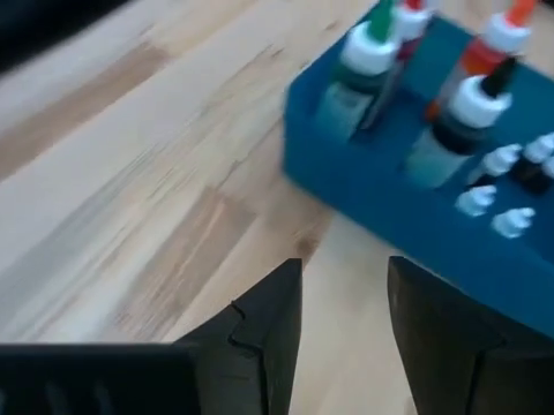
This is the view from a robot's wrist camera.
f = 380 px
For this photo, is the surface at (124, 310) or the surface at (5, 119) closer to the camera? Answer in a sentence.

Looking at the surface at (124, 310) and the surface at (5, 119), the camera sits closer to the surface at (124, 310).

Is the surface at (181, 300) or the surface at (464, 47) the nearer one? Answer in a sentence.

The nearer to the camera, of the surface at (181, 300) and the surface at (464, 47), is the surface at (181, 300).

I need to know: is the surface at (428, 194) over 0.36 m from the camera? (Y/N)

N

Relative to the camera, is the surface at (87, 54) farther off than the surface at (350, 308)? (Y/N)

Y

